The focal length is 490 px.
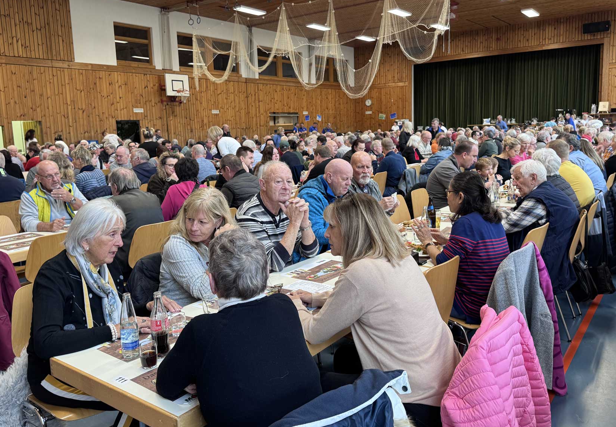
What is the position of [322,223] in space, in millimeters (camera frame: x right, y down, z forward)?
(111, 77, 3866)

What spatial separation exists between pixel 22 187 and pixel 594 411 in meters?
5.81

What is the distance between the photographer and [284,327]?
1.60 metres

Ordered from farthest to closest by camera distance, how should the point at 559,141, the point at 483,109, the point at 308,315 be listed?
the point at 483,109, the point at 559,141, the point at 308,315

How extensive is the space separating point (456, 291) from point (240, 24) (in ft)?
30.1

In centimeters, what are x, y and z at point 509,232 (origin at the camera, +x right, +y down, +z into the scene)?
(158, 15, 388)

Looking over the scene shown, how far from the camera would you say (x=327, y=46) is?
9161 millimetres

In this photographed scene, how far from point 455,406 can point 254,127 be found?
16904mm

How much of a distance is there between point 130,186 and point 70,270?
2.19m

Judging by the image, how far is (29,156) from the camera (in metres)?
10.3

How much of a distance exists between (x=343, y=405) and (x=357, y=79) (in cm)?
944

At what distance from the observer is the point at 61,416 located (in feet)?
6.81

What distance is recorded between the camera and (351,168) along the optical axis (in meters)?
3.91

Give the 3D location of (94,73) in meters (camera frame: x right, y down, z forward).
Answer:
(-5.77, -3.80, 13.27)

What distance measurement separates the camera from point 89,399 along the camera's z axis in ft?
6.77

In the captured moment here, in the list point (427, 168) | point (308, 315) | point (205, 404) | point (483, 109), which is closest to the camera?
point (205, 404)

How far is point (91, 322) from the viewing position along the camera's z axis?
2.21 m

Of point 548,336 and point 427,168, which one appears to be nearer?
point 548,336

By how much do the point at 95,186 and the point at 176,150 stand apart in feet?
18.9

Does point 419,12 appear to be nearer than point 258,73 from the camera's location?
Yes

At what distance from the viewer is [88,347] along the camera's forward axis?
6.66ft

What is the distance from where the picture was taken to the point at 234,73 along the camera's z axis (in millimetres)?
17000
